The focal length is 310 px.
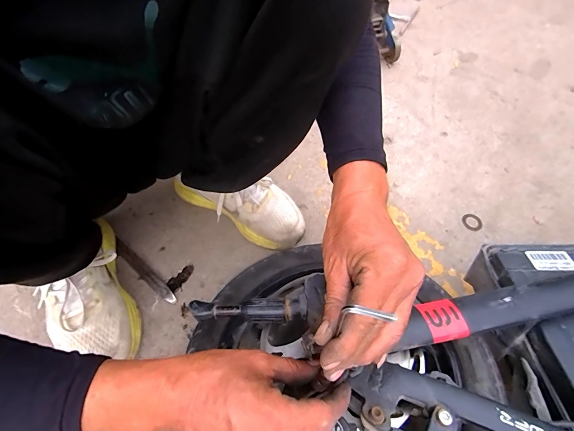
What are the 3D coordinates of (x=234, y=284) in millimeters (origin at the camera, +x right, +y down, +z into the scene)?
(-73, 96, 428)

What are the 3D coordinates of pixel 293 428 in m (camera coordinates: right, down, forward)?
(0.005, 0.145, 0.209)

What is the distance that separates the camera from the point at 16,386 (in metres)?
0.202

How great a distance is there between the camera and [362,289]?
8.28 inches

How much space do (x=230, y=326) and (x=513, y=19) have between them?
1.291 m

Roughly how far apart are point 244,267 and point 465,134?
604 mm

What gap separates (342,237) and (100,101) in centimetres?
21.3

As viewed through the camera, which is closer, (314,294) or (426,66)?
(314,294)

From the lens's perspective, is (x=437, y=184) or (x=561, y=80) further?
(x=561, y=80)

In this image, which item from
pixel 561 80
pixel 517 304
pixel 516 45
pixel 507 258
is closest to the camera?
pixel 517 304

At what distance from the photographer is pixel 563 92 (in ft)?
2.701

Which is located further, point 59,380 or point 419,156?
point 419,156

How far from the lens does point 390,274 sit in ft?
0.688

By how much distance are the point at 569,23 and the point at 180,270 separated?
1.399 m

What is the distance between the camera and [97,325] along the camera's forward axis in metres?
0.416

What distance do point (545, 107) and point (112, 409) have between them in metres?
1.049

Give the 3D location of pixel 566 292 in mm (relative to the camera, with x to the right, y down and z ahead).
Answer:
(304, 84, 334)

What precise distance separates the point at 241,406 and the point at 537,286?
341 millimetres

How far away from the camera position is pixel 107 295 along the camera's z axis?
1.413 ft

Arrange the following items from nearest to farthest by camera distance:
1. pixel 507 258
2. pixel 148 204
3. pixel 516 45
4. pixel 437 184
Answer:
pixel 507 258 → pixel 148 204 → pixel 437 184 → pixel 516 45

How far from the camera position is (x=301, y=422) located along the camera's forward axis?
0.695ft

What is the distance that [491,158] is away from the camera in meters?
0.685

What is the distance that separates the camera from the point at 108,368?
0.224 meters
